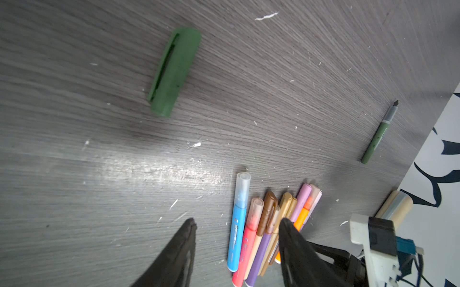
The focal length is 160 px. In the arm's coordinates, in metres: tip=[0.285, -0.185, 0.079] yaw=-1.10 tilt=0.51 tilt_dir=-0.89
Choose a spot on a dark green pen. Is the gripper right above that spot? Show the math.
Dark green pen: at (384, 126)
Spot straight below the gripper: (198, 170)
Error right in the picture ≈ 0.343 m
Error up in the picture ≈ -0.006 m, ignoring height (the point only appears above the landing spot because of the viewpoint)
Picture right, in the arm's axes = (cos(yaw), sin(yaw)) = (cos(-1.10), sin(-1.10)) = (0.454, -0.891)
Picture up, in the arm's axes = (-sin(yaw), cos(yaw)) = (0.891, 0.454)
Move = error right · picture right + error up · picture up = 0.343 · (0.454, -0.891) + (-0.006) · (0.891, 0.454) = (0.150, -0.308) m
Target = tip + move = (0.285, -0.185) + (0.150, -0.308) = (0.435, -0.493) m
Length of the move = √(0.150² + (-0.308)²) = 0.343 m
Lined up (within 0.02 m)? 0.343 ≥ 0.02, so no
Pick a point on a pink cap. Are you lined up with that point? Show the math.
Pink cap: at (256, 207)
Spot straight below the gripper: (198, 170)
Error right in the picture ≈ 0.062 m
Error up in the picture ≈ -0.061 m
Picture right, in the arm's axes = (cos(yaw), sin(yaw)) = (cos(-1.10), sin(-1.10)) = (0.454, -0.891)
Picture up, in the arm's axes = (-sin(yaw), cos(yaw)) = (0.891, 0.454)
Move = error right · picture right + error up · picture up = 0.062 · (0.454, -0.891) + (-0.061) · (0.891, 0.454) = (-0.026, -0.083) m
Target = tip + move = (0.285, -0.185) + (-0.026, -0.083) = (0.259, -0.268) m
Length of the move = √((-0.026)² + (-0.083)²) = 0.087 m
Lined up (within 0.02 m)? 0.087 ≥ 0.02, so no
